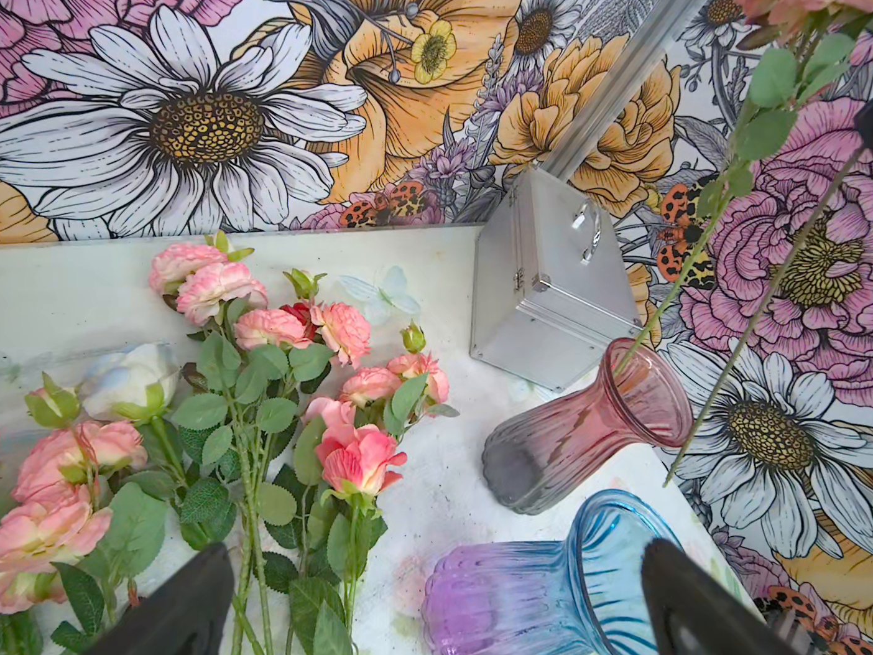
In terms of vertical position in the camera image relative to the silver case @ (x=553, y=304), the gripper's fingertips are further down.
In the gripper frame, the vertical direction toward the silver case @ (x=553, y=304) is down.
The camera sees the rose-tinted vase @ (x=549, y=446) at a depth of 0.429 m.
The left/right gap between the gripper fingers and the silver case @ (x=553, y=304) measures 0.132 m to the right.
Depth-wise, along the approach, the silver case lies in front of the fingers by 0.400 m.
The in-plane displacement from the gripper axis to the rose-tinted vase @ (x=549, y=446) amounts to 0.109 m to the right and 0.205 m down.
